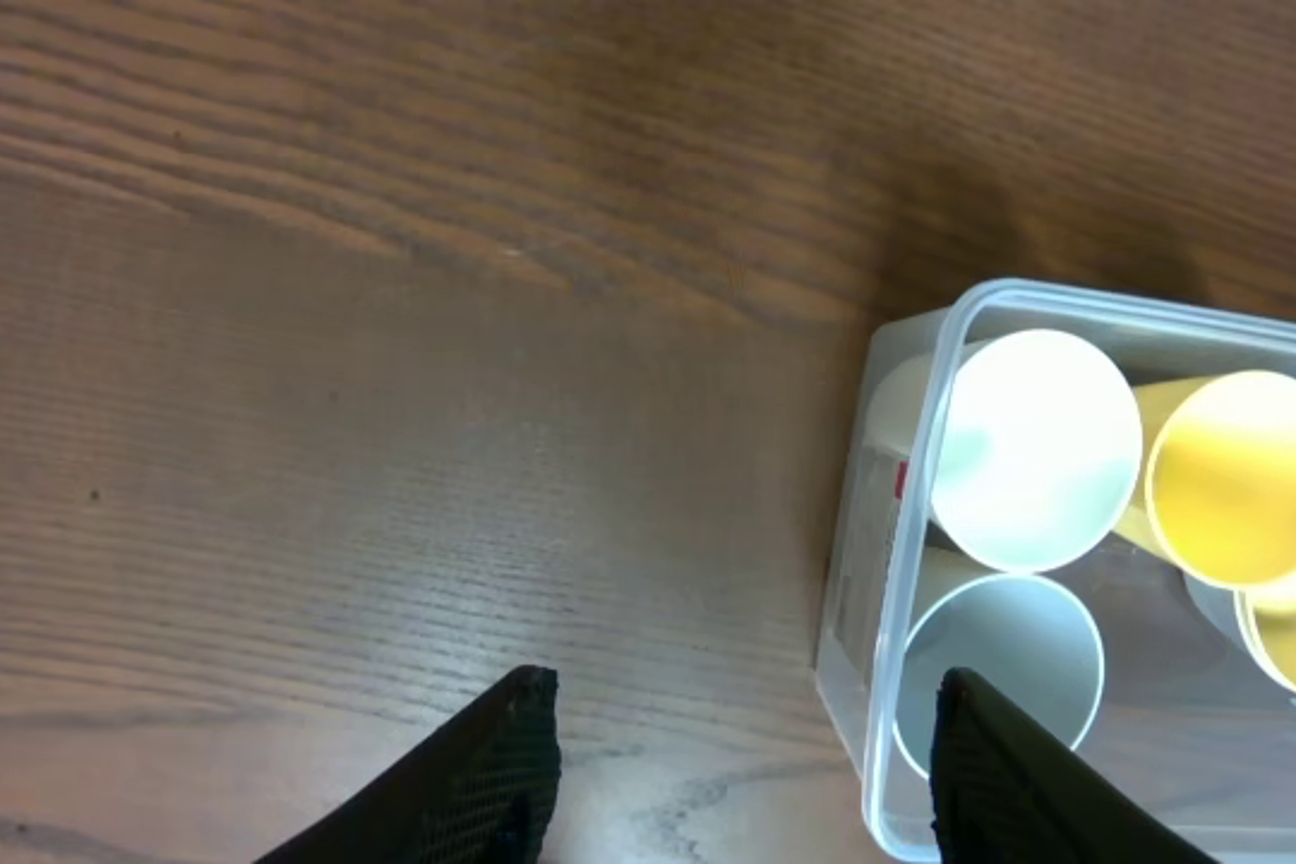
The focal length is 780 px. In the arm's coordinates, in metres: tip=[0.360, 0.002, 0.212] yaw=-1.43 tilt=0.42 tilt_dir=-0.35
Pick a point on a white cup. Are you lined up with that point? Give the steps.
White cup: at (1002, 625)
Going straight down, the gripper lands at: (617, 467)
Gap right in the picture ≈ 0.143 m
Gap up in the picture ≈ -0.057 m
Picture right, in the arm's axes = (cos(yaw), sin(yaw)) = (cos(-1.43), sin(-1.43)) = (0.140, -0.990)
Picture up, in the arm's axes = (-sin(yaw), cos(yaw)) = (0.990, 0.140)
Move = gap right · picture right + gap up · picture up = 0.143 · (0.140, -0.990) + (-0.057) · (0.990, 0.140) = (-0.036, -0.150) m
Goal = tip + move = (0.360, 0.002) + (-0.036, -0.150) = (0.324, -0.148) m
Length of the move = √((-0.036)² + (-0.150)²) = 0.154 m
Lined up (within 0.02 m)? 0.154 ≥ 0.02, so no
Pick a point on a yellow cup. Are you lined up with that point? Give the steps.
Yellow cup: at (1242, 495)
Going straight down, the gripper lands at: (617, 467)
Gap right in the picture ≈ 0.226 m
Gap up in the picture ≈ -0.004 m
Picture right, in the arm's axes = (cos(yaw), sin(yaw)) = (cos(-1.43), sin(-1.43)) = (0.140, -0.990)
Picture up, in the arm's axes = (-sin(yaw), cos(yaw)) = (0.990, 0.140)
Move = gap right · picture right + gap up · picture up = 0.226 · (0.140, -0.990) + (-0.004) · (0.990, 0.140) = (0.028, -0.224) m
Goal = tip + move = (0.360, 0.002) + (0.028, -0.224) = (0.388, -0.222) m
Length of the move = √(0.028² + (-0.224)²) = 0.226 m
Lined up (within 0.02 m)? 0.226 ≥ 0.02, so no
